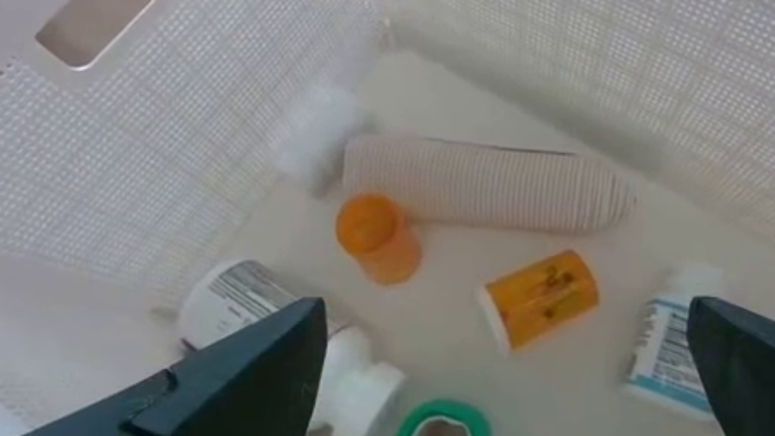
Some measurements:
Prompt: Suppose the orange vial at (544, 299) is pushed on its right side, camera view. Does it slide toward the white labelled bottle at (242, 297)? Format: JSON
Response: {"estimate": "yes"}

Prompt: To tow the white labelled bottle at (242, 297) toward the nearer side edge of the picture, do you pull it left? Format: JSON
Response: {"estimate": "yes"}

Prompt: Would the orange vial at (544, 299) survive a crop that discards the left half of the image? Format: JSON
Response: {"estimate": "yes"}

